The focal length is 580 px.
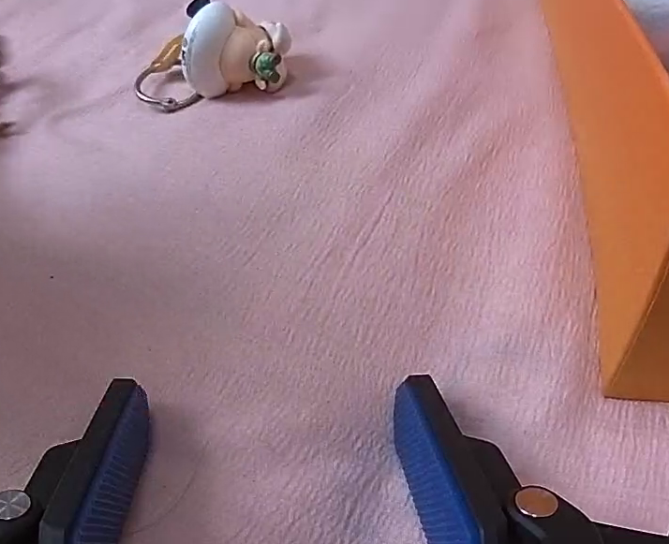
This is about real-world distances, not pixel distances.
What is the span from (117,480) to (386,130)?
135mm

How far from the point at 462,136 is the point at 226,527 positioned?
136 mm

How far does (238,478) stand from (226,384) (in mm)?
23

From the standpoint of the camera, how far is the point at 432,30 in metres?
0.23

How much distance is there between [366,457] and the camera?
0.365 feet

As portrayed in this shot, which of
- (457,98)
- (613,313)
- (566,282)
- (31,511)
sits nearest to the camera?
(31,511)

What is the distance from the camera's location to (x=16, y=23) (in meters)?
0.28

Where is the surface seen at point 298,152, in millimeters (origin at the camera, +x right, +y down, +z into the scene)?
(-11, -37, 177)

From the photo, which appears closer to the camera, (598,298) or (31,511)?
(31,511)

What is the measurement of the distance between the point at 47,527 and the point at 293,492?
0.05 metres

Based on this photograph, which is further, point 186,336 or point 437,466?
point 186,336

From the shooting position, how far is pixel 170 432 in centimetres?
11.5

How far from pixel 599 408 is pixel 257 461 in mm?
74

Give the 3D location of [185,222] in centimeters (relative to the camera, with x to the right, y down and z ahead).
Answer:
(-4.2, -1.4, 15.9)

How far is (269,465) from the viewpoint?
110 millimetres

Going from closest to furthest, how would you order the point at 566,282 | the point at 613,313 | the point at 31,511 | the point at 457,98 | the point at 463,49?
1. the point at 31,511
2. the point at 613,313
3. the point at 566,282
4. the point at 457,98
5. the point at 463,49

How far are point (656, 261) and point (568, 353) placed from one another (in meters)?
0.04

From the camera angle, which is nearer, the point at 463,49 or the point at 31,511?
the point at 31,511

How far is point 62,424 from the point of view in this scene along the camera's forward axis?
4.57 inches

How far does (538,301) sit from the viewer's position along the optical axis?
0.443 ft

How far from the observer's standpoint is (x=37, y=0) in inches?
11.86

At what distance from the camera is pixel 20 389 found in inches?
4.82

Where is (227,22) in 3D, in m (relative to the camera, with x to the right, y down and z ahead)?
(-0.036, -0.087, 0.185)
